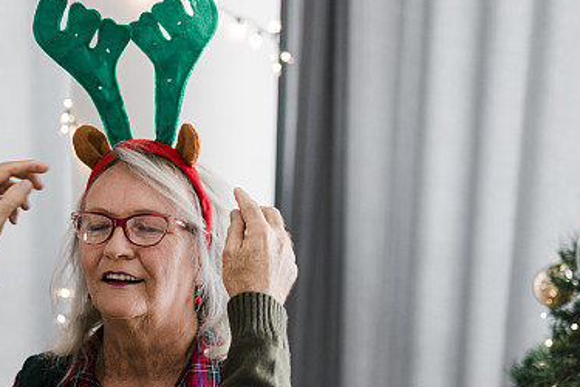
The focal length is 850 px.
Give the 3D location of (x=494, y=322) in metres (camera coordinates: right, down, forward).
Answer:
(0.65, 0.41, 2.69)

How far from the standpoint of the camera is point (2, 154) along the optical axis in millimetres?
3004

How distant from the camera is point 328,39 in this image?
10.3 ft

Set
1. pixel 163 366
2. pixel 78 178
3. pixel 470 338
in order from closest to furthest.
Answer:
pixel 163 366 < pixel 78 178 < pixel 470 338

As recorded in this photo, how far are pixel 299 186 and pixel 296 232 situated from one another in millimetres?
181

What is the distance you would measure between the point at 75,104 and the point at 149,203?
1.10m

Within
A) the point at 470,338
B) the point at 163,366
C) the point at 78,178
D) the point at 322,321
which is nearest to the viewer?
the point at 163,366

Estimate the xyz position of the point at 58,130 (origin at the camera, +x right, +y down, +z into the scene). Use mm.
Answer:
(-831, -222, 3087)

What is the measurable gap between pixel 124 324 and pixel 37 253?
181cm

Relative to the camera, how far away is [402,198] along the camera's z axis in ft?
9.66

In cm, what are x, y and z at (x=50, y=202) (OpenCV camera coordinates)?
(-87, 3, 311)

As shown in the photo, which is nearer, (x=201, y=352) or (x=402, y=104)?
(x=201, y=352)

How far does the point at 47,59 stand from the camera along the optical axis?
3.05 m

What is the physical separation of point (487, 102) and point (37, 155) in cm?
158

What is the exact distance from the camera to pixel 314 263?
324 cm

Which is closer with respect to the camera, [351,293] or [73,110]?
[73,110]

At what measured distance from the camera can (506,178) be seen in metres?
2.65

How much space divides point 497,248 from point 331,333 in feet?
2.65

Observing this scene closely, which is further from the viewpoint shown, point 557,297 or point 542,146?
point 542,146

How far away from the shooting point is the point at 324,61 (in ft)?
10.3

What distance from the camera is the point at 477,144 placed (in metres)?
2.70

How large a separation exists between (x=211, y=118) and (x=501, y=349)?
3.93ft

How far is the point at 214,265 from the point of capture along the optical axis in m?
1.47
